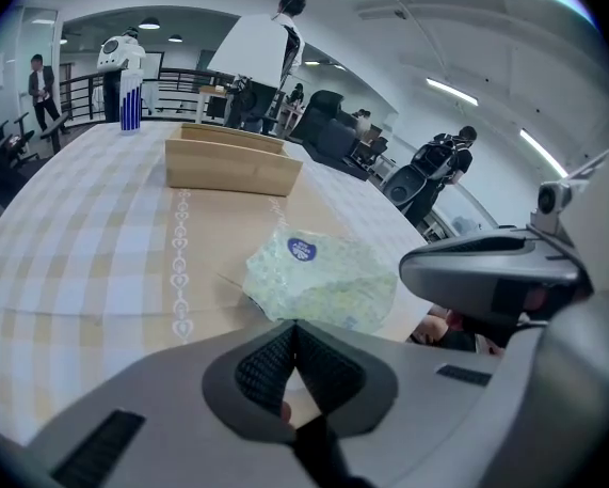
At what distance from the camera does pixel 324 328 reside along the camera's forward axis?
0.316ft

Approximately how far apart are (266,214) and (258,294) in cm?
17.0

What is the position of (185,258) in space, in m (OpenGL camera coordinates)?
(-0.136, -0.017, -0.157)

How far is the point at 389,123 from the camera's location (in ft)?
12.548

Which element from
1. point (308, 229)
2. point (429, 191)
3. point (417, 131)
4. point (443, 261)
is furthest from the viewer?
point (417, 131)

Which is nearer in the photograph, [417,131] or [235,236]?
[235,236]

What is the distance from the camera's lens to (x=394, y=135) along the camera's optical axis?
386.7 cm

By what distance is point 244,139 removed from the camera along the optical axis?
0.969ft

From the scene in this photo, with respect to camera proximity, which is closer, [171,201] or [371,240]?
[171,201]

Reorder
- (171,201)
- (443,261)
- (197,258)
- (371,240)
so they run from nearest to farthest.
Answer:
(443,261)
(197,258)
(171,201)
(371,240)

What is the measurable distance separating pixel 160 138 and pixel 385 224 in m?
0.707

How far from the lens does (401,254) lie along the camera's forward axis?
39.6 cm

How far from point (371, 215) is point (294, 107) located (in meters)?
4.169

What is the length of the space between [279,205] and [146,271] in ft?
0.779

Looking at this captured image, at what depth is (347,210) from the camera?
0.417 meters

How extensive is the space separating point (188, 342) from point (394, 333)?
0.269 meters

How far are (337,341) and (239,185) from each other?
0.279 metres

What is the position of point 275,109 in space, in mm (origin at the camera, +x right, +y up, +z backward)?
(-612, 3014, -2944)

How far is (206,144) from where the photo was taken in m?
0.188

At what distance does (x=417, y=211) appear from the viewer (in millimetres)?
941

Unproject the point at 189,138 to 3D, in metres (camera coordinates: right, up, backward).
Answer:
(-0.226, 0.211, -0.241)

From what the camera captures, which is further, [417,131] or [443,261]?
[417,131]

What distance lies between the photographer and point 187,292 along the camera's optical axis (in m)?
0.137
